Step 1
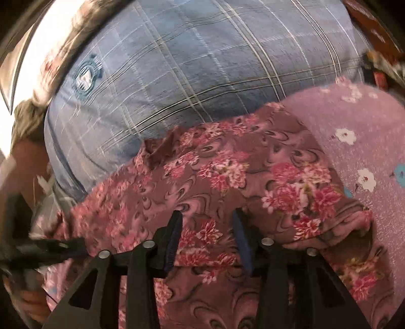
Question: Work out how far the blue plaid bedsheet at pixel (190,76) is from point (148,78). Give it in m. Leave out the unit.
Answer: 0.085

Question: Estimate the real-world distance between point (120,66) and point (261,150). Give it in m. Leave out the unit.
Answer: 0.329

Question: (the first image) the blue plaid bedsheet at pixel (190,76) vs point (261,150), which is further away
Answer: blue plaid bedsheet at pixel (190,76)

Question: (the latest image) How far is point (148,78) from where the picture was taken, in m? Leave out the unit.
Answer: 0.245

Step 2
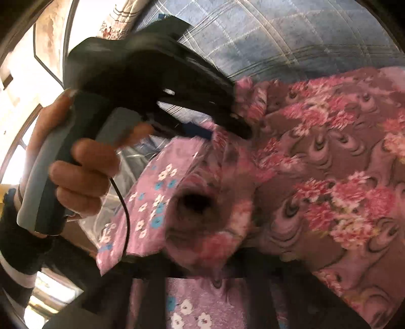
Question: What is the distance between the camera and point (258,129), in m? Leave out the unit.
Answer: 0.161

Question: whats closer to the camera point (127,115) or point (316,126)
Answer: point (127,115)

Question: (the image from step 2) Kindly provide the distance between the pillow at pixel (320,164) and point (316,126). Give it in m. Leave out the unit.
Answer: 0.043

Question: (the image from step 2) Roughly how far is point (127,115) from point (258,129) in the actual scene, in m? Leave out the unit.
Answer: 0.133

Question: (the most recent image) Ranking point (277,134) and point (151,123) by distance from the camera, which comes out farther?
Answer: point (277,134)

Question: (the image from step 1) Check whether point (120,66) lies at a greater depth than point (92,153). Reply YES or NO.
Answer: NO

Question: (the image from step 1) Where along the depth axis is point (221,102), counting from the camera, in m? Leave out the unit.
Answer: 0.245

